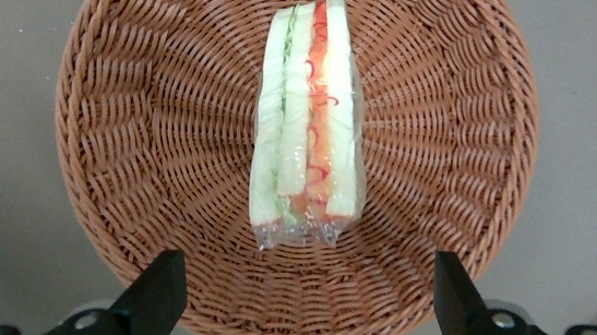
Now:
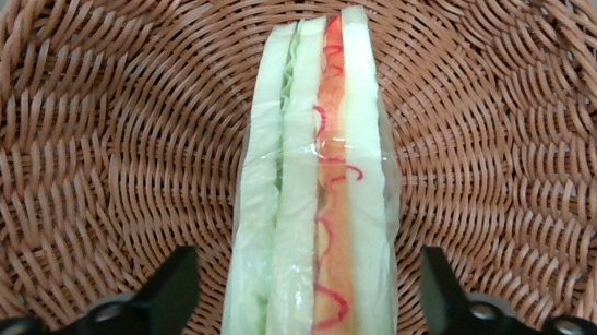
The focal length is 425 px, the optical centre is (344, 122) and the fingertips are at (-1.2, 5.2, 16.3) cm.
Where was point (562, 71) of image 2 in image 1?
[483, 40]
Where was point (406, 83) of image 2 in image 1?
[375, 51]
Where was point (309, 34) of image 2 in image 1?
[303, 14]
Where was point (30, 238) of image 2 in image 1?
[100, 165]
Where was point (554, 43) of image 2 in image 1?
[477, 19]
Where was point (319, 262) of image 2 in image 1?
[310, 151]
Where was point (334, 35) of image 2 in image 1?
[321, 15]
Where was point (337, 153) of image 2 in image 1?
[322, 89]
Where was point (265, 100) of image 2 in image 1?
[273, 58]
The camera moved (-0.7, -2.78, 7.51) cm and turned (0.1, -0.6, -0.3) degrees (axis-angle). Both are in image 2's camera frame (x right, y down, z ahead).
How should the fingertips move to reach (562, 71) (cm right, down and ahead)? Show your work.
In image 1: (483, 40)
Lens distortion: small
Without the rotation = (483, 40) rotated by (-0.1, 0.6, 0.3) degrees = (488, 41)
Shift in x = 488 - 562 = -74 px
Pixels from centre = 488 - 344 = 144 px
Depth = (focal length × move right - pixels from centre × move ahead) / shift = (425 × (-0.7) - 144 × 7.51) / (-74) = (-297.5 - 1081.44) / (-74) = -1378.94 / (-74) = 18.6 cm
Right of the camera = (x - centre x) × depth / focal length = (562 - 344) × 18.6 / 425 = 9.5 cm
Down from the camera = (y - centre y) × depth / focal length = (71 - 122) × 18.6 / 425 = -2.2 cm
From the fingertips = (right, down, depth) - fingertips = (9.5, -2.2, 18.6) - (-1.2, 5.2, 16.3) = (10.7, -7.4, 2.3) cm
Is that point where the fingertips would close? no
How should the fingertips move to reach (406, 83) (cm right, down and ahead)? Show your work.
In image 1: (375, 51)
Lens distortion: small
Without the rotation = (375, 51) rotated by (-0.1, 0.6, 0.3) degrees = (380, 52)
Shift in y = 52 - 83 = -31 px
Pixels from centre = 52 - 122 = -70 px
Depth = (focal length × move down - pixels from centre × move ahead) / shift = (425 × (-2.78) - (-70) × 7.51) / (-31) = (-1181.5 - (-525.7)) / (-31) = -655.8 / (-31) = 21.2 cm
Right of the camera = (x - centre x) × depth / focal length = (406 - 344) × 21.2 / 425 = 3.1 cm
Down from the camera = (y - centre y) × depth / focal length = (83 - 122) × 21.2 / 425 = -1.9 cm
From the fingertips = (right, down, depth) - fingertips = (3.1, -1.9, 21.2) - (-1.2, 5.2, 16.3) = (4.3, -7.1, 4.9) cm
Is that point where the fingertips would close? no
